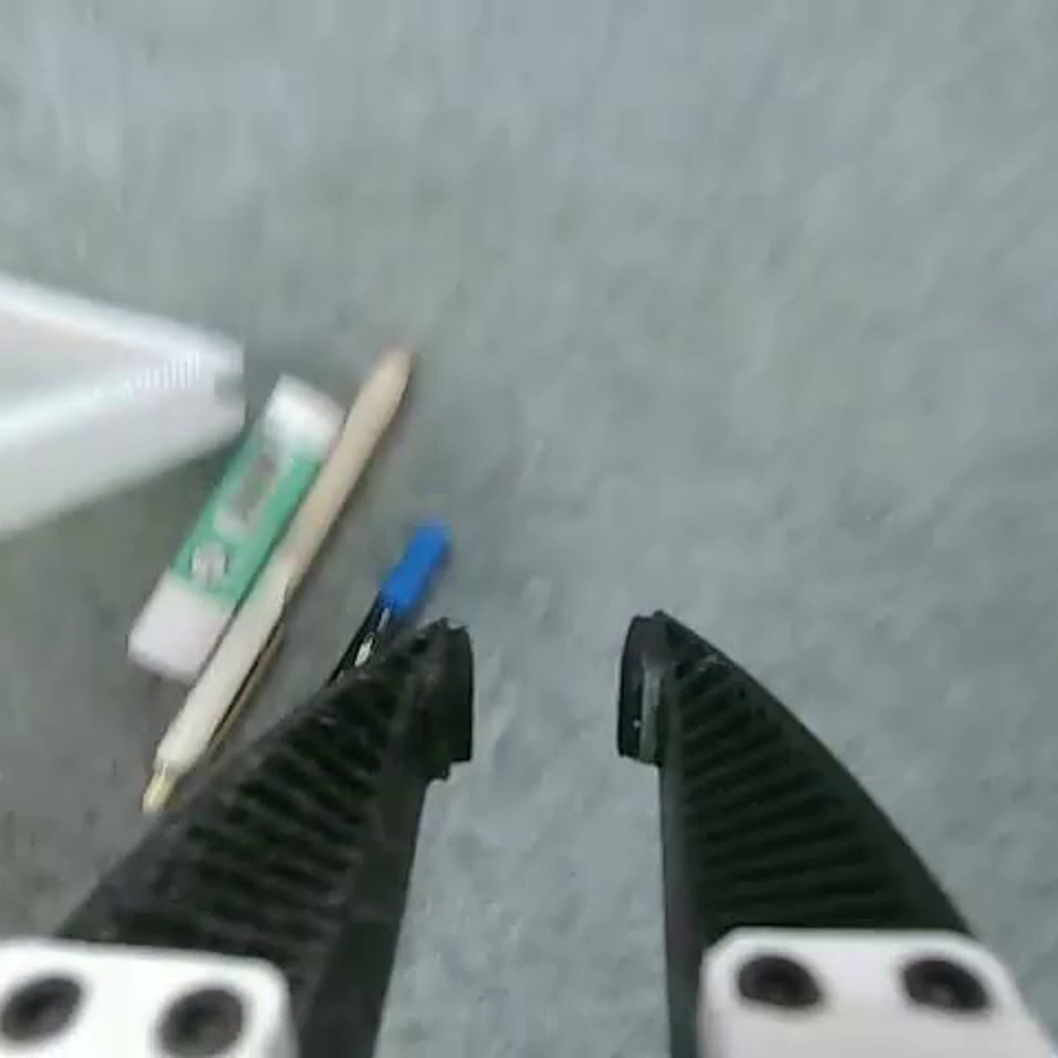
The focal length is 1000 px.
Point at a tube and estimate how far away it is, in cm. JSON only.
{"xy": [232, 532], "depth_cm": 26.5}
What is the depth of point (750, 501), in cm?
29.4
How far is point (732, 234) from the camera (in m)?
0.29
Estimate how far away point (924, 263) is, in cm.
30.2
